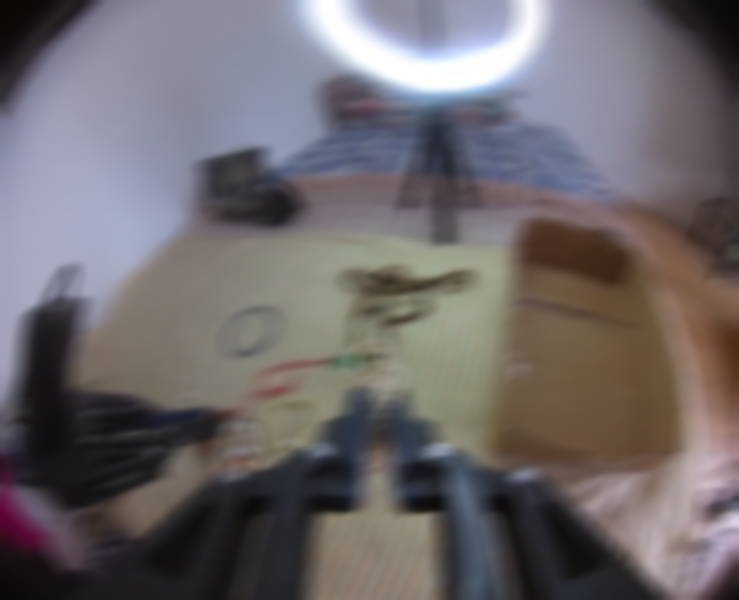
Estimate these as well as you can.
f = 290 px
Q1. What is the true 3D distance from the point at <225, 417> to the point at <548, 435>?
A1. Estimated: 9.7 inches.

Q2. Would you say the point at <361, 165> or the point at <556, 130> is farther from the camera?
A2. The point at <556, 130>, by depth.

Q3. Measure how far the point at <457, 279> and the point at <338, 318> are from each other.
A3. Around 5.7 inches.

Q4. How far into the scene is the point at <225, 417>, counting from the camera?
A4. 6.7 inches, roughly.

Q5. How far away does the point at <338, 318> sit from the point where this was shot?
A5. It's roughly 12.0 inches from the lens.

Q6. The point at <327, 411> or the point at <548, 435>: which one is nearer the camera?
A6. Should be the point at <548, 435>.

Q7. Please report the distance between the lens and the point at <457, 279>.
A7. Close to 12.5 inches.

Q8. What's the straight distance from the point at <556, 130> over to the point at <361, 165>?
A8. About 49.8 inches, straight-line.

